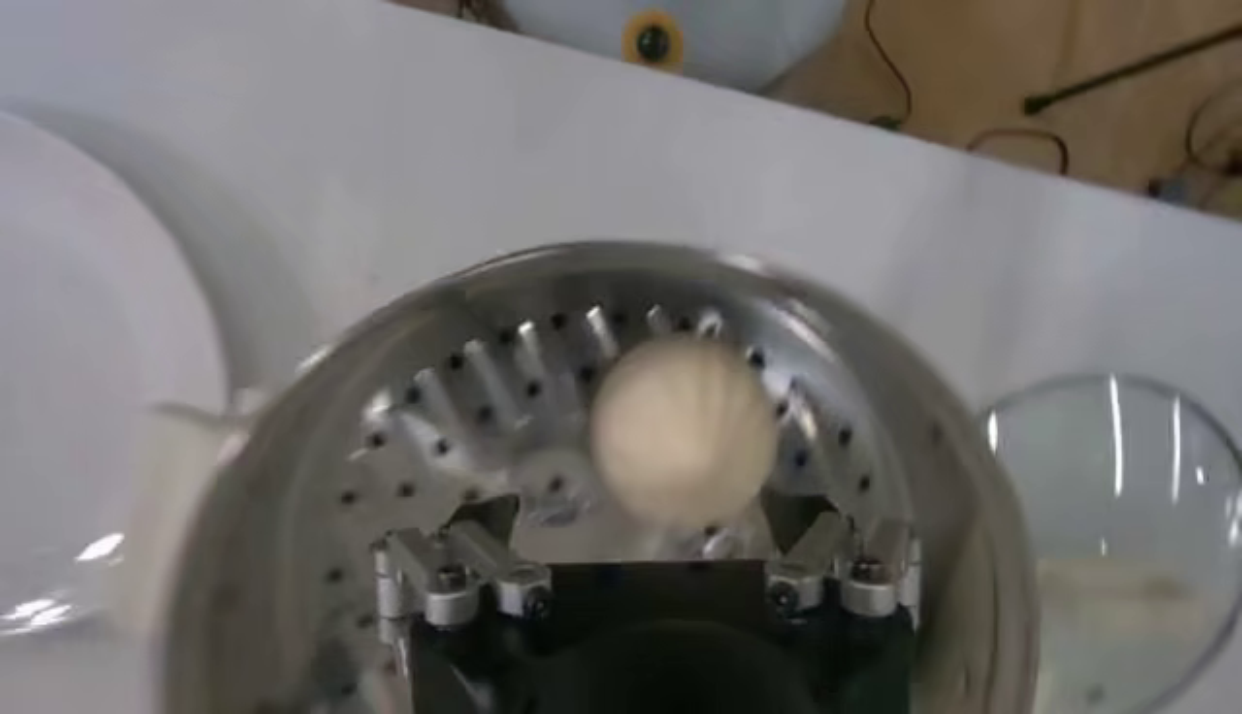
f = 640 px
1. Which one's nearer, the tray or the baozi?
the baozi
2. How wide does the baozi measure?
0.072m
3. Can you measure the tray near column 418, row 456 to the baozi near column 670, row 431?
0.111m
